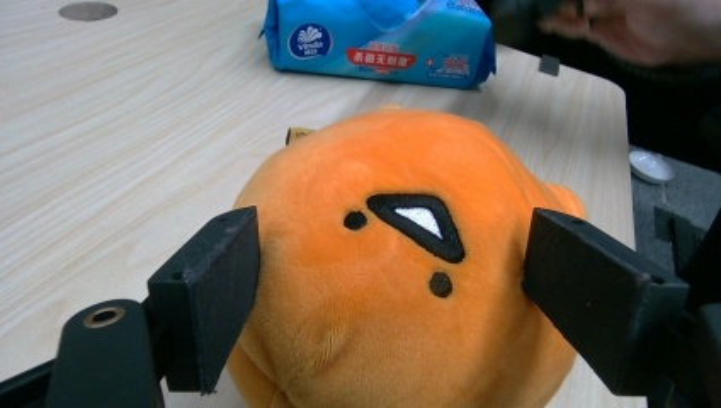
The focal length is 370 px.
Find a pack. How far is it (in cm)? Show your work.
Position in the image: (380, 43)
Edges: (267, 45), (493, 45)
Size in pixels = 493 − 267 = 226 px
Real size ≈ 19.7 cm
Distance from the camera = focal length × real size / size in pixels = 370 × 19.7 / 226 = 32.3 cm
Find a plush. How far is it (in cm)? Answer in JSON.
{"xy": [400, 255], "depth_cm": 9.2}
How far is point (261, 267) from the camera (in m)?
0.093
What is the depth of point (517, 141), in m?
0.304
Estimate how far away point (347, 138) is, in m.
0.109
